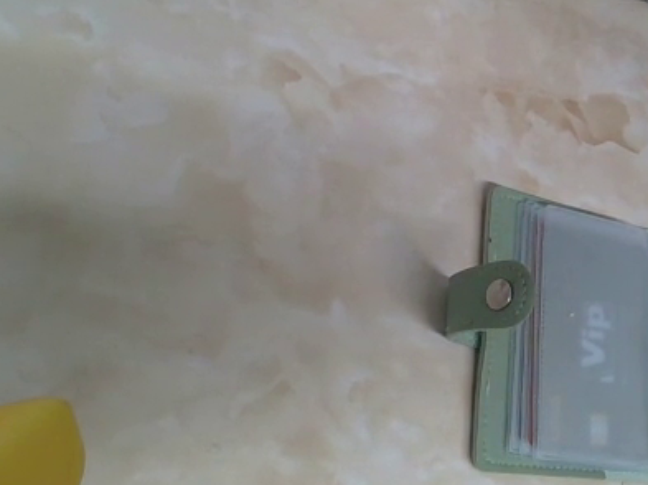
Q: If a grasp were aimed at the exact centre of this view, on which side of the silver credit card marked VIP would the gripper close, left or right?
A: left
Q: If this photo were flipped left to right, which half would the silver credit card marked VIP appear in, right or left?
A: left
